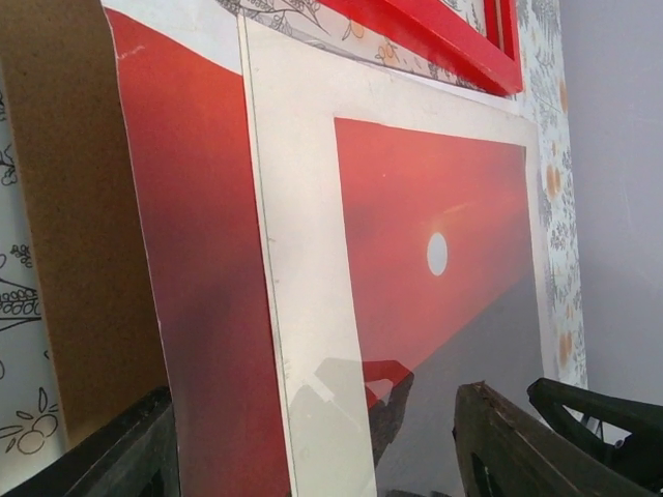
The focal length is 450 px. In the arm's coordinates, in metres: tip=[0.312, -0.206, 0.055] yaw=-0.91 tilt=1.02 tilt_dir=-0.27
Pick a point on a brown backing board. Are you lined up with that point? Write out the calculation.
Brown backing board: at (53, 31)
Going straight down, the gripper lands at: (190, 383)
Offset right in the image ≈ -0.040 m
Offset up in the image ≈ 0.084 m
Image right, in the arm's axes = (cos(yaw), sin(yaw)) = (cos(-0.91), sin(-0.91)) = (0.614, -0.790)
Image up, in the arm's axes = (-sin(yaw), cos(yaw)) = (0.790, 0.614)
Move = offset right × image right + offset up × image up = -0.040 × (0.614, -0.790) + 0.084 × (0.790, 0.614) = (0.042, 0.083) m
Goal = tip + move = (0.312, -0.206) + (0.042, 0.083) = (0.354, -0.123) m
Distance to move = √(0.042² + 0.083²) = 0.093 m
Lined up (within 0.02 m)? 0.093 ≥ 0.02, so no
